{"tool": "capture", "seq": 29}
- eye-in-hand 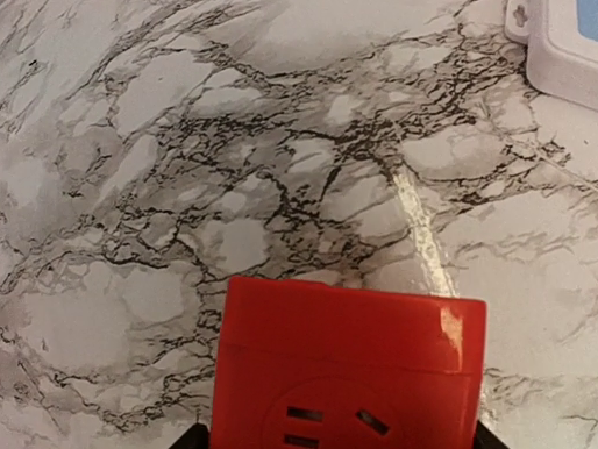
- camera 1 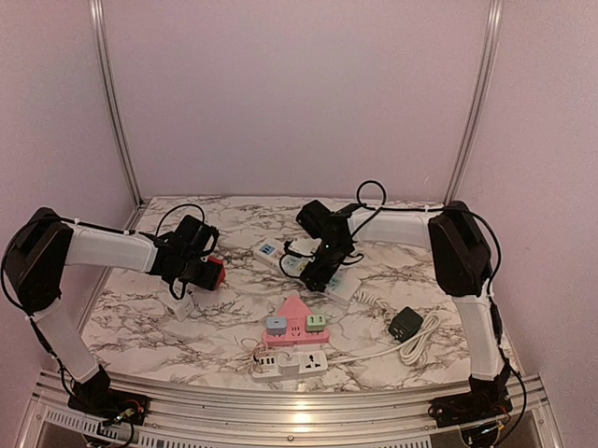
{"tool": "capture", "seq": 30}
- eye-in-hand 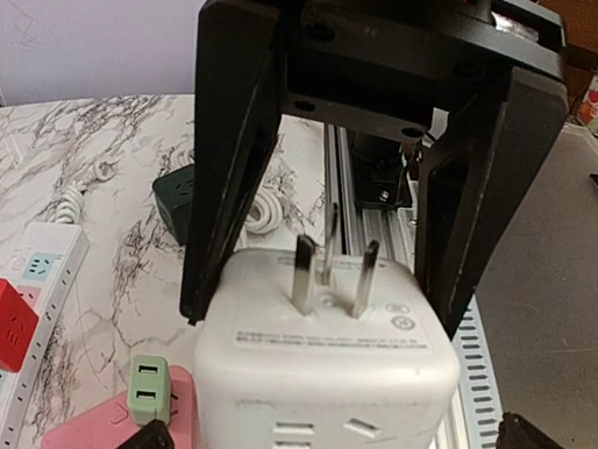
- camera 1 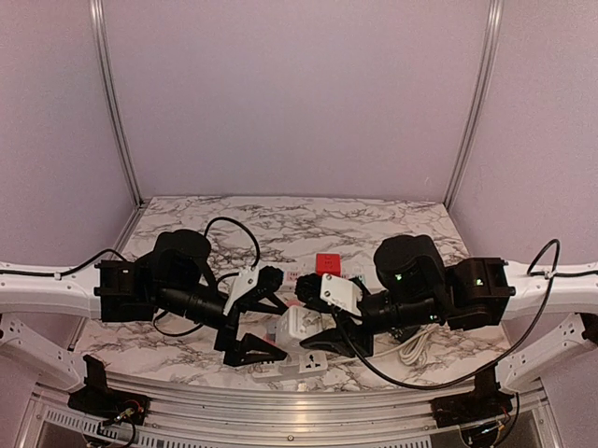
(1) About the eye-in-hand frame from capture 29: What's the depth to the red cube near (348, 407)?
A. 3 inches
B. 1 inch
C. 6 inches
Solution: A
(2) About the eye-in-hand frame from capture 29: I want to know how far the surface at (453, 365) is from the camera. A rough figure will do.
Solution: 3 inches
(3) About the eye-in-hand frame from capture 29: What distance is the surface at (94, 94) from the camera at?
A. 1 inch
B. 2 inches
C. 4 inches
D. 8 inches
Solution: D
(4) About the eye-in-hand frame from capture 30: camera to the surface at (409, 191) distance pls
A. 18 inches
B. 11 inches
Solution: A
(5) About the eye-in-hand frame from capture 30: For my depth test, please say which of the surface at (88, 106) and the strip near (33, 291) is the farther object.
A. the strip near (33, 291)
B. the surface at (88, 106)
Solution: B
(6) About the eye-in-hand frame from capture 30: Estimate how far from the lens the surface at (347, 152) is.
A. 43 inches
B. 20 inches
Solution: B
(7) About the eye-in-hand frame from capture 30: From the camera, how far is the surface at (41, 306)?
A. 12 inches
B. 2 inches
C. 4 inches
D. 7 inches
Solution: A
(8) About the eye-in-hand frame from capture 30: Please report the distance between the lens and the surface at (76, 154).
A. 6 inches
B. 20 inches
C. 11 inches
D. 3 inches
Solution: B
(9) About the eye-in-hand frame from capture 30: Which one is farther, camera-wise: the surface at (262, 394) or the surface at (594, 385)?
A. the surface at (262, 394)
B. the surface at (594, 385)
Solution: B
